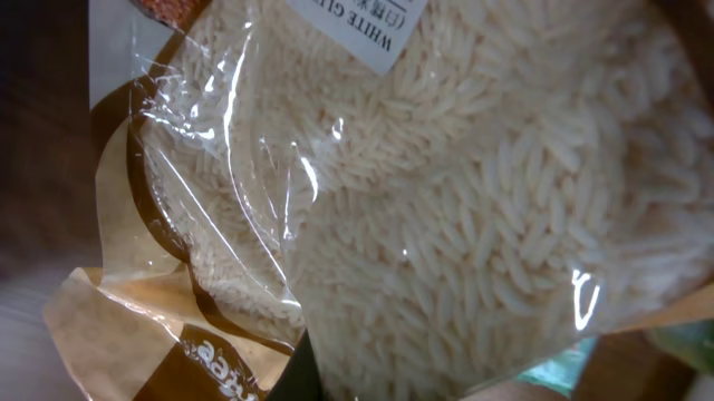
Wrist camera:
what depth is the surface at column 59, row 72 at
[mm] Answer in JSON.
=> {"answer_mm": 259}
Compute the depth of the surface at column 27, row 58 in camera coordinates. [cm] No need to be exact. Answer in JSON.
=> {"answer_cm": 26}
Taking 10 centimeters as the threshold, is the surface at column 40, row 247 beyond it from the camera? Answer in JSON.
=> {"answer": true}
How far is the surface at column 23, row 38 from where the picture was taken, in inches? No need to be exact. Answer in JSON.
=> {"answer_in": 10}
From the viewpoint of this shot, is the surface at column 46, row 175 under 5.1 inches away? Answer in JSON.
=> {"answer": false}
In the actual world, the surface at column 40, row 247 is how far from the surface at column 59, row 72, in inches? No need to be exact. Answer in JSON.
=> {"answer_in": 5}
